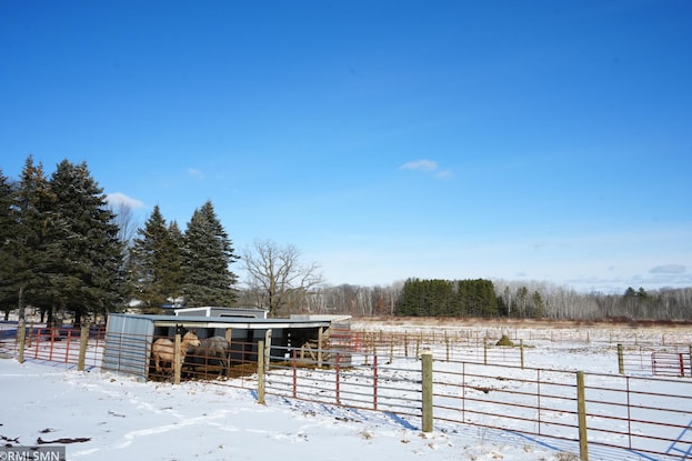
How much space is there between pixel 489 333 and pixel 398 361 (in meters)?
28.5

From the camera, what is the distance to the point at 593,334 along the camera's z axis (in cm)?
5140

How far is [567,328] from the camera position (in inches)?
2303

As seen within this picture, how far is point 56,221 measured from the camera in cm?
2928

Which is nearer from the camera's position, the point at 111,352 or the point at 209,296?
the point at 111,352

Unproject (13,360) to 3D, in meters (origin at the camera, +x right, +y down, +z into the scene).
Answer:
(-13.59, 5.32, 18.77)

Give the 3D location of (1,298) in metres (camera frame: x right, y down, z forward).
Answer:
(-21.62, 4.26, 28.80)

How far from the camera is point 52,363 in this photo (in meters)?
18.0

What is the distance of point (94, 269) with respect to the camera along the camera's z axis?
30.1 metres

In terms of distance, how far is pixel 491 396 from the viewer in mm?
14021

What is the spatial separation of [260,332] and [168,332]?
5.62 metres

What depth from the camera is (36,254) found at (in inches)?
1110

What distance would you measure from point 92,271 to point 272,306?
18478mm

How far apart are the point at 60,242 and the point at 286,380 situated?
21142 mm

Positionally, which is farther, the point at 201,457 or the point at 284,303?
the point at 284,303

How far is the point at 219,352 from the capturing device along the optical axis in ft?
59.3

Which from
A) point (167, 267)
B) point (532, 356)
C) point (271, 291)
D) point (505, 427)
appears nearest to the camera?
point (505, 427)

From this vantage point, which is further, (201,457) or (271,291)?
(271,291)

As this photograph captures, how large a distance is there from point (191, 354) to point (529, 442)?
13023mm

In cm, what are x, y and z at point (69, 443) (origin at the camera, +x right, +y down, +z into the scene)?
(-443, 342, 735)

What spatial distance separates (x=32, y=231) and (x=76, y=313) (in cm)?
706

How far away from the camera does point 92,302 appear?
30.5 m

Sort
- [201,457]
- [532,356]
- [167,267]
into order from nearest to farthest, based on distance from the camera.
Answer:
1. [201,457]
2. [532,356]
3. [167,267]
